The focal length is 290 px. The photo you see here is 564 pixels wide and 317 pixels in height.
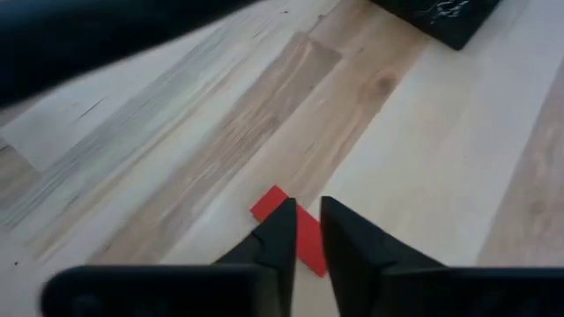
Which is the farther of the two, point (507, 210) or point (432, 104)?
point (432, 104)

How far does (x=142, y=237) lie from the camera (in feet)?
0.494

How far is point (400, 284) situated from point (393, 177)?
13.4 cm

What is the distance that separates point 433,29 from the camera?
0.726 ft

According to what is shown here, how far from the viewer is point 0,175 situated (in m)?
0.160

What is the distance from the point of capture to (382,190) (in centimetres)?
16.9

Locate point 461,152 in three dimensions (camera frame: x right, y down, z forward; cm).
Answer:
(11.4, -0.6, 18.3)

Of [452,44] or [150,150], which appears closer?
[150,150]

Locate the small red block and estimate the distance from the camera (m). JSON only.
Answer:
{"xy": [308, 239], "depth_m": 0.153}

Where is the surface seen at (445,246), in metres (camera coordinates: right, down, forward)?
(0.090, 0.047, 0.158)

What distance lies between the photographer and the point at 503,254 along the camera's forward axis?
0.517 ft

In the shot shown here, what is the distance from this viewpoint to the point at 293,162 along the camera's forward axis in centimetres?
17.4

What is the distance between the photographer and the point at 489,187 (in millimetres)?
174

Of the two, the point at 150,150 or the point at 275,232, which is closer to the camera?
the point at 275,232

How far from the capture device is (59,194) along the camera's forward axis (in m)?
0.157

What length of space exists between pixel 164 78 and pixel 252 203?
0.107 meters

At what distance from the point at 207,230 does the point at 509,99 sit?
0.741 feet

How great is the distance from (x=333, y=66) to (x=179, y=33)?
0.117 meters
